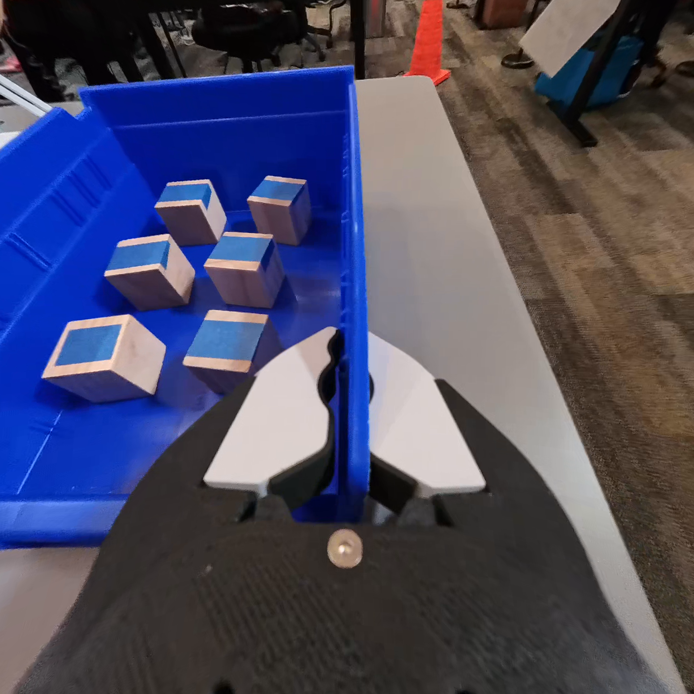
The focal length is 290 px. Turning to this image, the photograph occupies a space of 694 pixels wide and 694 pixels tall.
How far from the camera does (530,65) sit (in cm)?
231.3

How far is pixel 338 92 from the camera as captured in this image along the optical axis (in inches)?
8.78

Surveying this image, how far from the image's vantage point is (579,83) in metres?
1.746

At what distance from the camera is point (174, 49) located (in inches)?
81.96

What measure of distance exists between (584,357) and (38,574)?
1.235m

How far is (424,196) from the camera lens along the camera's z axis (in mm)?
296

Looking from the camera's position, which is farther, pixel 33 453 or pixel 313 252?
pixel 313 252

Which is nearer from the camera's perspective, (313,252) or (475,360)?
(475,360)

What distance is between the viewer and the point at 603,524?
0.466 ft

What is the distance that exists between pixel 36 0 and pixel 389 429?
2.171 metres

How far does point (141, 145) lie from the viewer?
252mm

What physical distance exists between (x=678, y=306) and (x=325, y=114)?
1.437m

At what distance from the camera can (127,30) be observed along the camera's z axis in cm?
165.9

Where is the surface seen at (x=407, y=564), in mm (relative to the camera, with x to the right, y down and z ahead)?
(10, 36, 49)

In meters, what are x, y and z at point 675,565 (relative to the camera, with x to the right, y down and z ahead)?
(0.751, 0.501, 0.666)

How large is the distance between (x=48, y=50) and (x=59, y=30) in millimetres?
103

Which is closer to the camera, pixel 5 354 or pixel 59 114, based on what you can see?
pixel 5 354

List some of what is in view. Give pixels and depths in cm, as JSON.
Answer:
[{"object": "blue bin", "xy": [225, 108], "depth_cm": 23.3}]
